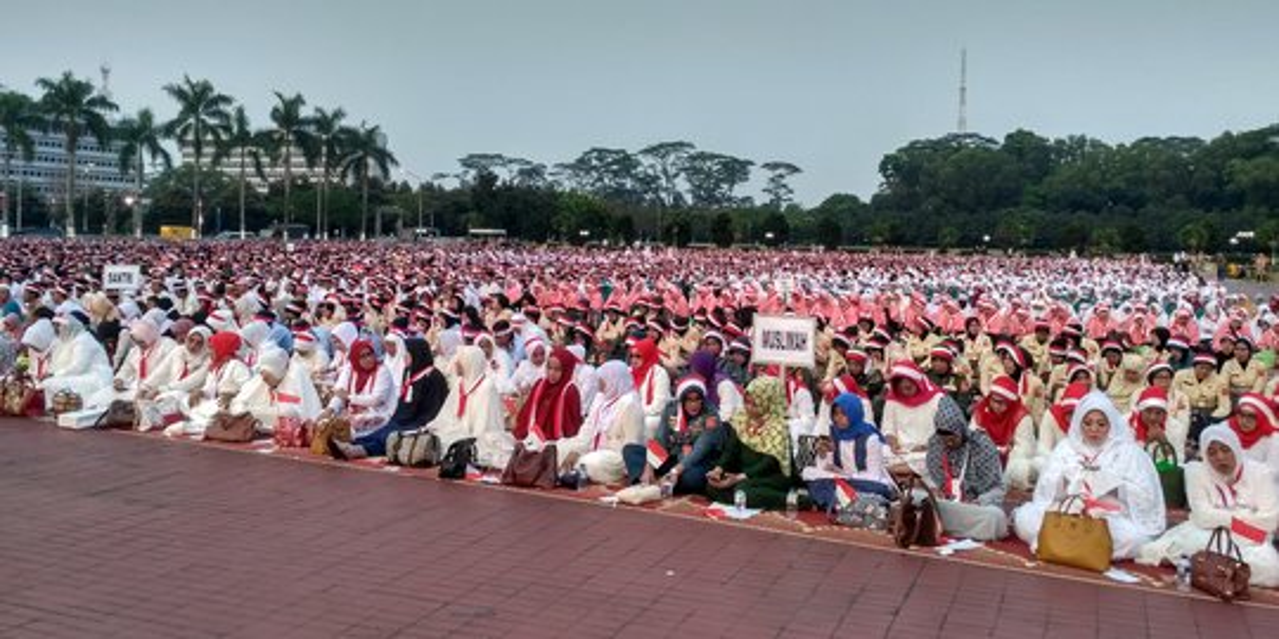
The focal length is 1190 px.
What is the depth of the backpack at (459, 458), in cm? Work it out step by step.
Endpoints: (458, 439), (458, 480)
Real size ≈ 31.8 cm
Size in pixels = 480 − 439 = 41 px
Depth = focal length × real size / size in pixels = 1190 × 31.8 / 41 = 923.0 cm
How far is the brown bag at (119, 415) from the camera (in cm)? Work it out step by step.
Endpoints: (100, 418), (136, 418)
Real size ≈ 33.5 cm
Size in pixels = 136 − 100 = 36 px
Depth = focal length × real size / size in pixels = 1190 × 33.5 / 36 = 1107.4 cm
